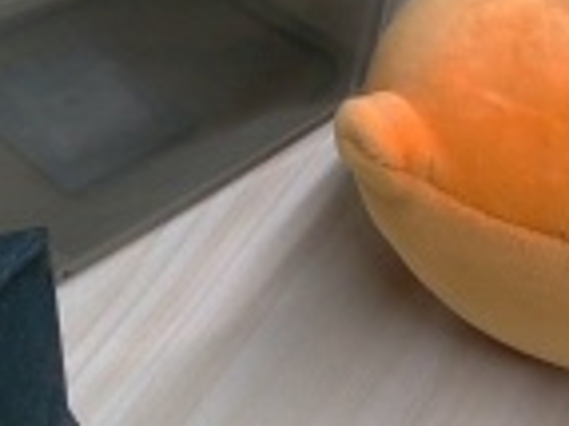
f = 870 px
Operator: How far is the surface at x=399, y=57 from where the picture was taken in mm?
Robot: 197 mm
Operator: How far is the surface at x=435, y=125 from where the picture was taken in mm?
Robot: 181 mm
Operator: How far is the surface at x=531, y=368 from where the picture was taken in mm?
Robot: 228 mm
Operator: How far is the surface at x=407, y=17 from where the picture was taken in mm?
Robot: 205 mm
